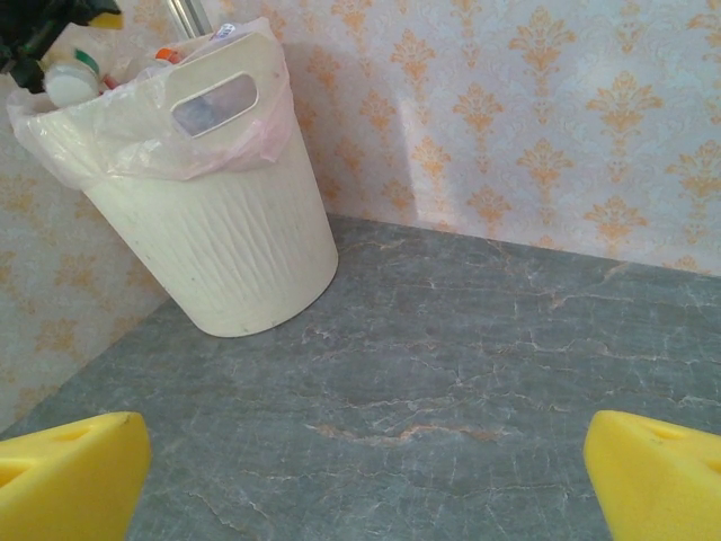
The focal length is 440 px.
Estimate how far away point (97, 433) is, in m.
0.079
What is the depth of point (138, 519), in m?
0.383
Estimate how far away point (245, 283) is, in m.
0.486
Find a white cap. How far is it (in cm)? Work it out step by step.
Location: (71, 83)
Edge pixels: (45, 88), (95, 77)
Apparent size = √((95 - 45)² + (88 - 77)²) = 51 px
Physical size ≈ 4.3 cm
Distance = focal length · physical size / apparent size = 440 · 4.3 / 51 = 37.1 cm
